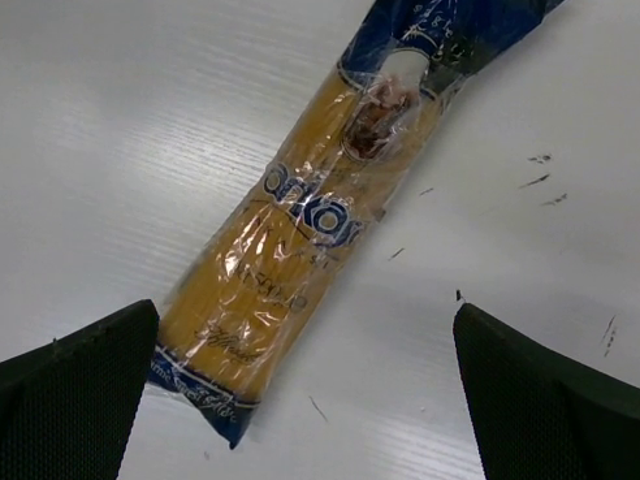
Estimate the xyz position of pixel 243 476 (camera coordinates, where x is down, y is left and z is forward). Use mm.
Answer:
(136, 44, 291)

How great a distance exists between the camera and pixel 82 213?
0.29 metres

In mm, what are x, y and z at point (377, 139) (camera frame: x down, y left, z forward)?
(-46, -27, 235)

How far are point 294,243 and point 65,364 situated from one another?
150 millimetres

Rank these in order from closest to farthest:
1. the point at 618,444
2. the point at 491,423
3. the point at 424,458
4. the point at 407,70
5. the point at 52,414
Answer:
the point at 618,444
the point at 52,414
the point at 491,423
the point at 407,70
the point at 424,458

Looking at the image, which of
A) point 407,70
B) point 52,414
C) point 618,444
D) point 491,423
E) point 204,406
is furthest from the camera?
point 204,406

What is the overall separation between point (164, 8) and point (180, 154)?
7.8 cm

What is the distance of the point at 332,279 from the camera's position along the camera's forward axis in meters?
0.26

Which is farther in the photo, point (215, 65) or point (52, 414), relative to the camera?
point (215, 65)

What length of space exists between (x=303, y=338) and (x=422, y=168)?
0.11m

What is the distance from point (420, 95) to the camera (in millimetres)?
231

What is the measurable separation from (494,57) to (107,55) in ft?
0.67

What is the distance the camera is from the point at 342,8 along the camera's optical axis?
0.871 ft

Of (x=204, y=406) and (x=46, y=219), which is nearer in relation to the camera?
(x=204, y=406)

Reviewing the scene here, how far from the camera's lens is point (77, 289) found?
11.53 inches

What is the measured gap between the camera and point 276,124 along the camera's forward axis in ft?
0.90

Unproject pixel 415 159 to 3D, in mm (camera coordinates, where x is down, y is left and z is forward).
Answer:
(-39, -47, 250)

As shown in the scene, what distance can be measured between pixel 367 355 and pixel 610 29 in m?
0.21

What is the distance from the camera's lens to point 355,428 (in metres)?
0.28

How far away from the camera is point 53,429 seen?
0.09 meters

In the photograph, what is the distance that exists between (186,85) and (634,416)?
0.26m

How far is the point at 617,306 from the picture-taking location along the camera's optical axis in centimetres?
26.2

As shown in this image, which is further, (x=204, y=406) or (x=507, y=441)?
(x=204, y=406)
